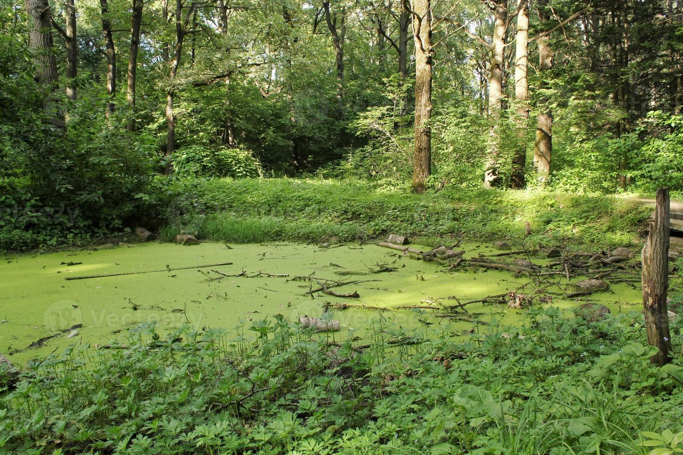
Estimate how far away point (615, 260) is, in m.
4.46
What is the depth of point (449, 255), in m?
4.77
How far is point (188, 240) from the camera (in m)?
6.09
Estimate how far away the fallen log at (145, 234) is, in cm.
630.1
